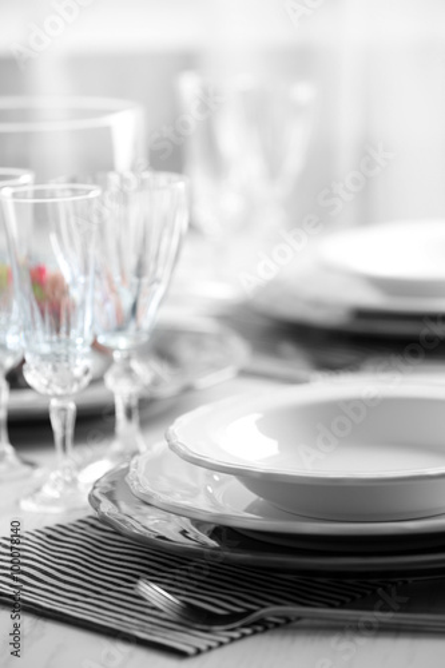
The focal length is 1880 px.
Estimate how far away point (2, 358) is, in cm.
112.4
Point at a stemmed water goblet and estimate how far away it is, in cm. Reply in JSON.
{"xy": [134, 286], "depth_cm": 106.8}
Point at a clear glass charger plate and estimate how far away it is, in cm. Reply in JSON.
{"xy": [163, 357], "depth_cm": 127.2}
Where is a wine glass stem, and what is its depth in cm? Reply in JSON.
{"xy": [63, 434], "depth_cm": 104.8}
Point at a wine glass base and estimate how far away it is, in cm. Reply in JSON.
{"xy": [58, 496], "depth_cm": 102.6}
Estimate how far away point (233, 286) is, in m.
1.476
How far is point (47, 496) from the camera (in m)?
1.025
